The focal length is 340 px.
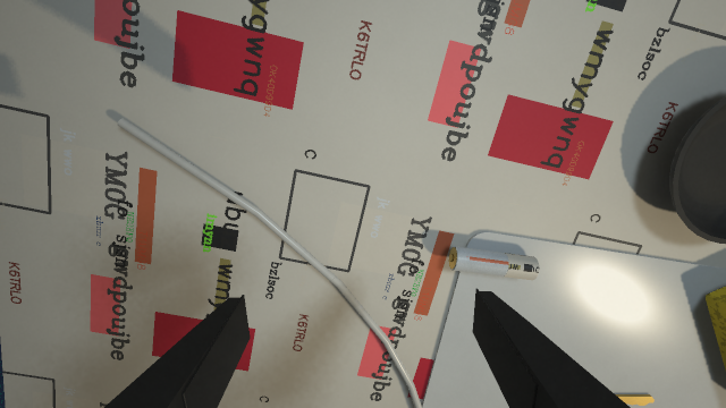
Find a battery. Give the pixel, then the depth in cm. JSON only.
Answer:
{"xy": [494, 263], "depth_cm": 19.6}

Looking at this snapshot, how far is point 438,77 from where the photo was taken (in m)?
0.18

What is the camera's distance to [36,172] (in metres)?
0.19

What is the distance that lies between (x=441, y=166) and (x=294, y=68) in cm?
9.7

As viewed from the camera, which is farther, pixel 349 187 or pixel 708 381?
pixel 708 381

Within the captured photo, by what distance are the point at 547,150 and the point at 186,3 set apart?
20.7 centimetres

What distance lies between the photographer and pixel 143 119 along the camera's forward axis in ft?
0.60

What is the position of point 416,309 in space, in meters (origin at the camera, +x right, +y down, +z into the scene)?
(0.035, 0.069, 0.222)

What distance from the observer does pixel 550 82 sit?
0.18 meters

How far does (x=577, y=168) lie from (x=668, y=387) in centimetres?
18.5

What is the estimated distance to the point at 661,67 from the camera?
0.603 feet

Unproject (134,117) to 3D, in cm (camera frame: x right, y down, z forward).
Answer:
(-12.3, -4.7, 18.3)

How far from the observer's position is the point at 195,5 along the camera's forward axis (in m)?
0.17

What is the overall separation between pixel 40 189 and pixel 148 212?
59mm

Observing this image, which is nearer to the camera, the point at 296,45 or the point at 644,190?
the point at 296,45

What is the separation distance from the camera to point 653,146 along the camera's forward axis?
0.643 feet

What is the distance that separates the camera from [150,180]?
0.19 m

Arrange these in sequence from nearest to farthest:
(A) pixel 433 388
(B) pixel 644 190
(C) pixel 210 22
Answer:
(C) pixel 210 22 < (B) pixel 644 190 < (A) pixel 433 388
